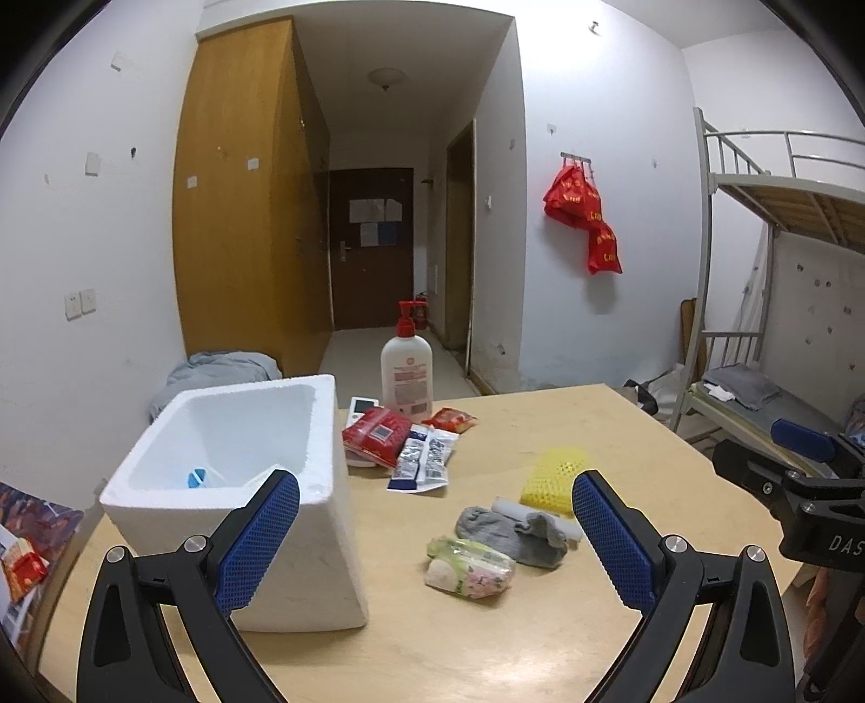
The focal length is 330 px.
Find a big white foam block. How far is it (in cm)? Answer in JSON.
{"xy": [232, 433], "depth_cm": 28.6}
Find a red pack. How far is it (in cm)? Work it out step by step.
Position in the image: (379, 433)
Endpoints: (354, 423), (402, 445)
Size in pixels = √((402 - 354)² + (445 - 423)²) = 53 px
Real size ≈ 7.0 cm
Depth = focal length × real size / size in pixels = 330 × 7.0 / 53 = 43.6 cm
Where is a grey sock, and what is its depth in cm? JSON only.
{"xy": [533, 543], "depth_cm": 30.1}
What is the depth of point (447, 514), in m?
0.358
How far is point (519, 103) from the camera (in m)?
1.295
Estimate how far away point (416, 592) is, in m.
0.258
